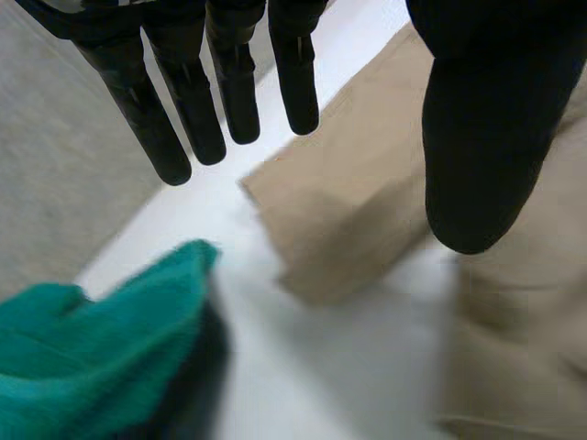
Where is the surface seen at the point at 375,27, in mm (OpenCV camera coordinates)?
(115, -276, 506)

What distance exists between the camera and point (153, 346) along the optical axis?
19.3 cm

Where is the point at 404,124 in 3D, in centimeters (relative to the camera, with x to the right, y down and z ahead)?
(9.7, -8.8, 31.8)

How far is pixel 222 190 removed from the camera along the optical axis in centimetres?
46.3

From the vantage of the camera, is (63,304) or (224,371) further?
(63,304)

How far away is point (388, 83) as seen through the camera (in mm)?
374

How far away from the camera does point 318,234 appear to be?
29.2cm

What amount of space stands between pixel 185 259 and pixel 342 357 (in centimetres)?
16.0

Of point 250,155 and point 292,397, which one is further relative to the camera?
point 250,155

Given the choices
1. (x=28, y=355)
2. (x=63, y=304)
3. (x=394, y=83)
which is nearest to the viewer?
(x=28, y=355)

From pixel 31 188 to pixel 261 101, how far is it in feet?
1.260

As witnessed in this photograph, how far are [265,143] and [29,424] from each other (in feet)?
1.248

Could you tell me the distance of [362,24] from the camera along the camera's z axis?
0.557 m

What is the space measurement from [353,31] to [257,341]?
50.4 cm

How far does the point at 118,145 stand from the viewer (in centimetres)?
60.0

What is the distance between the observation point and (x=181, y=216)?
49.5 cm

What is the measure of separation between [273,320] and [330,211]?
0.101 m

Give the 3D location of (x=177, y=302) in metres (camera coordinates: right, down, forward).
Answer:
(-0.079, 0.054, 0.242)

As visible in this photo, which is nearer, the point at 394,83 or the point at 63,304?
the point at 63,304

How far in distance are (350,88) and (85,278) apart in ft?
1.649

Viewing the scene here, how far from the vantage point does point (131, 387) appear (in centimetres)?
18.3

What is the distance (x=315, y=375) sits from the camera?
0.685 ft

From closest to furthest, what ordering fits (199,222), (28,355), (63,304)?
(28,355) → (63,304) → (199,222)
